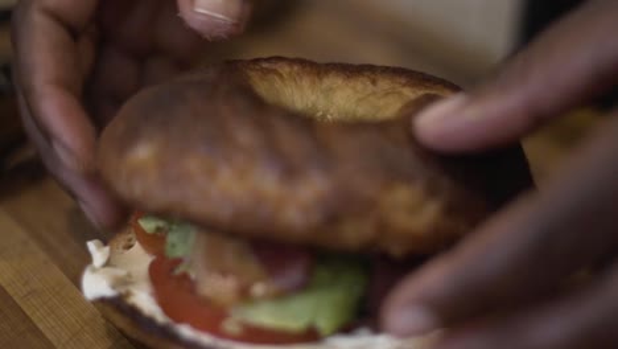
Estimate the distance from the camera to the tomato slice at <206, 312>. I need it in metres. Answer: 0.328
Looking at this photo, what's the depth of the golden brown crust (metres)? Answer: 0.306
Need to know how long the golden brown crust is before moving on. I need it in metres. Answer: 0.105
